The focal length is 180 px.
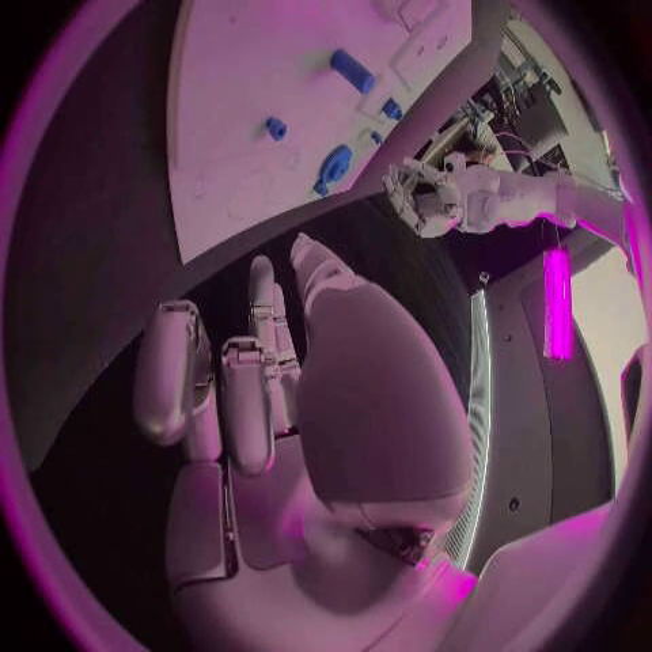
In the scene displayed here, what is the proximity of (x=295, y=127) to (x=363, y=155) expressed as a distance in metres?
0.219

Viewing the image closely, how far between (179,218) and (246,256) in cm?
17.9

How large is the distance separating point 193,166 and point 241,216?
102 millimetres

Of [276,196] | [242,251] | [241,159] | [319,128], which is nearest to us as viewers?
[241,159]

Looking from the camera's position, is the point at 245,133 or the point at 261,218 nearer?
the point at 245,133

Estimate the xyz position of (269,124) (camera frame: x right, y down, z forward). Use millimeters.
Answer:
(-41, -127, 107)

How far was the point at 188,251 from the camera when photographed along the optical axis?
16.7 cm

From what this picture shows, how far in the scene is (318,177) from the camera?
0.865ft

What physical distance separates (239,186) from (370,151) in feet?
0.951

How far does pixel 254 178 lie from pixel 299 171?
75 millimetres

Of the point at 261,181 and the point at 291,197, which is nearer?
the point at 261,181

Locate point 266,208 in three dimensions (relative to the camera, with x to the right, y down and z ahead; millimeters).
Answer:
(-76, -132, 232)

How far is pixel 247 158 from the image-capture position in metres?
0.137

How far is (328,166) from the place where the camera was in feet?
0.775

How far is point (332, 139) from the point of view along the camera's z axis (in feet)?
0.653

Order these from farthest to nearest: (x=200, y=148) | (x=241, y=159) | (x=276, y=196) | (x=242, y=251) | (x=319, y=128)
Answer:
(x=242, y=251)
(x=276, y=196)
(x=319, y=128)
(x=241, y=159)
(x=200, y=148)

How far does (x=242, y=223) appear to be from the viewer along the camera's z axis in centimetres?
21.5

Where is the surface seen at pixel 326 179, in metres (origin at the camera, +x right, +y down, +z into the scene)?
(0.009, -0.192, 0.265)

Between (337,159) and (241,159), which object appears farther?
(337,159)

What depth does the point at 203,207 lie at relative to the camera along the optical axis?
141 mm

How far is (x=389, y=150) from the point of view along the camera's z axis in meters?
0.370

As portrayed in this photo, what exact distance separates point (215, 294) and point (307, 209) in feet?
0.779

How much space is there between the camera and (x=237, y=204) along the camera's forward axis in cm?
17.8
